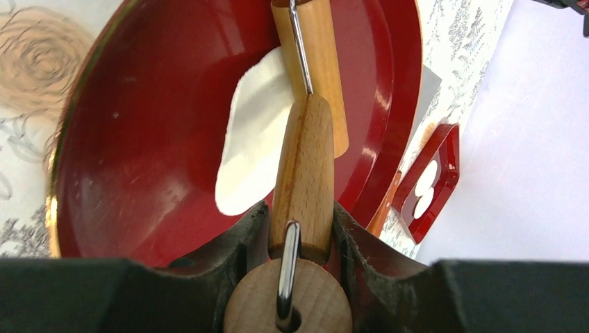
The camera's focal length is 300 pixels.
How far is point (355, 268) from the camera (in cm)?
7.8
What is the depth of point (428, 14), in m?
0.294
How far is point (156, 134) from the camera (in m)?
0.152
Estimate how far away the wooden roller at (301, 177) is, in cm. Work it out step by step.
Actual span ≈ 2.5 cm
Opposite edges: (277, 175), (333, 181)
Span in pixels = sqrt((333 - 277)^2 + (181 - 175)^2) = 56 px
Depth = focal length * actual span / span in pixels = 300 * 2.5 / 56 = 13.4 cm
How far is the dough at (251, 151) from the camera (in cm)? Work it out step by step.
Actual span ≈ 11.3 cm
Opposite edges: (237, 214), (274, 49)
Span in pixels = sqrt((274 - 237)^2 + (214 - 49)^2) = 169 px
Depth = focal length * actual span / span in pixels = 300 * 11.3 / 169 = 20.1 cm
